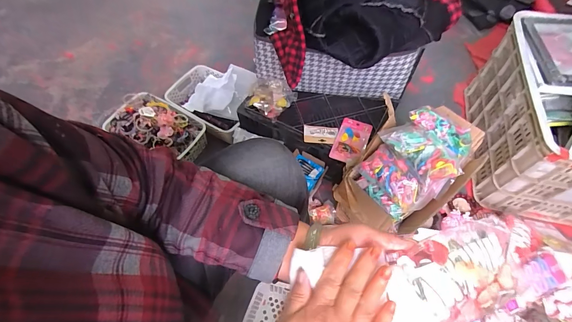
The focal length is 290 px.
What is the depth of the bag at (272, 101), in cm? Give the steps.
Opposite edges: (254, 85), (289, 106)
Physical size ≈ 11.4 cm
Size in the image = √((289 − 254)² + (106 − 85)²) = 41 px
Depth = focal length × physical size ÷ size in the image = 290 × 11.4 ÷ 41 = 80.6 cm
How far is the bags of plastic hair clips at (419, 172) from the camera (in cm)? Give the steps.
Opposite edges: (384, 210), (469, 128)
Physical size ≈ 25.0 cm
Size in the image = √((469 − 384)² + (210 − 128)²) = 118 px
Depth = focal length × physical size ÷ size in the image = 290 × 25.0 ÷ 118 = 61.4 cm
